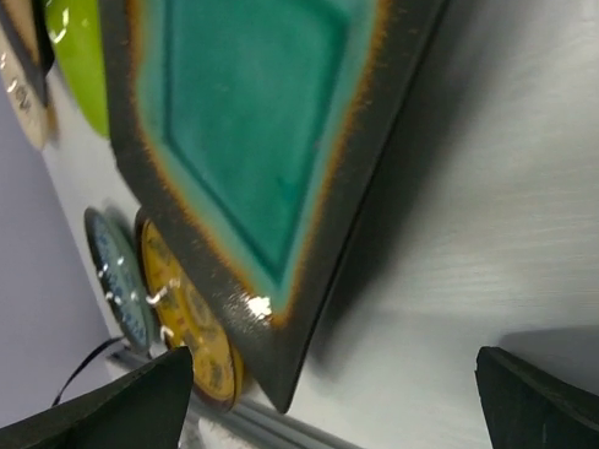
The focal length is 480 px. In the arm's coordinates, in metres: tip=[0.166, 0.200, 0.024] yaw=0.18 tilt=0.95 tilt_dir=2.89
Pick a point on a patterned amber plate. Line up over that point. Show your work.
Patterned amber plate: at (186, 317)
Going straight down, the gripper lands at: (417, 323)
Offset right in the picture: about -0.211 m
Offset up in the picture: about -0.095 m
Picture right, in the arm's axes = (cos(yaw), sin(yaw)) = (cos(0.18), sin(0.18)) = (0.984, 0.179)
Picture up, in the arm's axes = (-sin(yaw), cos(yaw)) = (-0.179, 0.984)
Move = offset right * picture right + offset up * picture up = -0.211 * (0.984, 0.179) + (-0.095) * (-0.179, 0.984) = (-0.191, -0.131) m
Target = tip + move = (0.166, 0.200) + (-0.191, -0.131) = (-0.025, 0.069) m
Length of the move = sqrt((-0.191)^2 + (-0.131)^2) = 0.232 m
Lined up before moving (within 0.02 m)? 0.232 >= 0.02, so no
